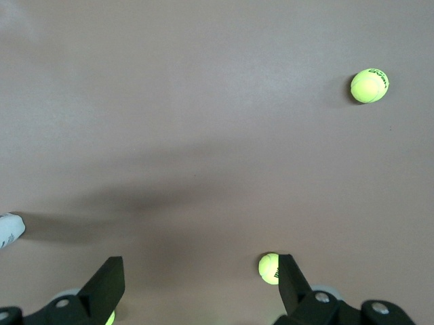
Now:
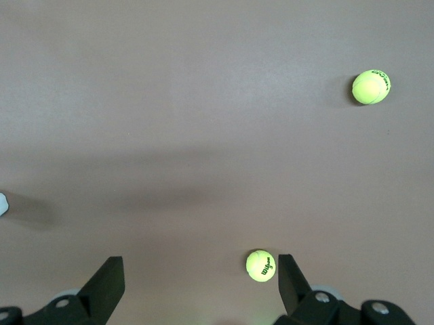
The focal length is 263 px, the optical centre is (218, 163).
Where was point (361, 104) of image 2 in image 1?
[360, 103]
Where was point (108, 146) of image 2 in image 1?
[116, 162]
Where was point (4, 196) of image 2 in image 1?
[20, 218]
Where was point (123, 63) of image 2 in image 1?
[124, 82]
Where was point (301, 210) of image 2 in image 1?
[309, 211]
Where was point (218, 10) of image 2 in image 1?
[212, 22]
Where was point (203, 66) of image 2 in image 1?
[202, 78]
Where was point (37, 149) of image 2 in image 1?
[48, 170]
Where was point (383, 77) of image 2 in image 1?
[380, 75]
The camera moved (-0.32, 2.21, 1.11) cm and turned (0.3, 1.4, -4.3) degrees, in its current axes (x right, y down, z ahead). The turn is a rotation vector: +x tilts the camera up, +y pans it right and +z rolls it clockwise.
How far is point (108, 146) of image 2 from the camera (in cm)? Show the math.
Match in image 1: (116, 162)
Lens distortion: small
Corrected for the turn = (116, 162) rotated by (-0.3, -1.4, 4.3) degrees = (109, 155)
Parallax in y = 155 - 146 = 9 px, too small to triangulate
Depth by eye: about 61.1 cm
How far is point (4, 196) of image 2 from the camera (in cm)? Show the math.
Match in image 1: (20, 218)
Lens distortion: small
Corrected for the turn = (20, 218) rotated by (-0.3, -1.4, 4.3) degrees = (6, 205)
Parallax in y = 205 - 196 = 9 px, too small to triangulate
Depth by eye: about 64.1 cm
